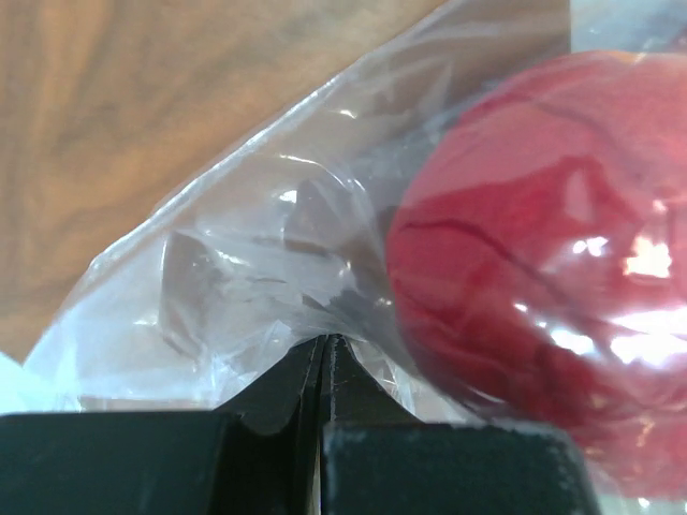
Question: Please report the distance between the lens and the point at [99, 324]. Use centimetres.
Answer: 17.0 cm

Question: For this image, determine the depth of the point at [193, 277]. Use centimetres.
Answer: 14.5 cm

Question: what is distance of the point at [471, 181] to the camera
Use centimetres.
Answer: 8.3 cm

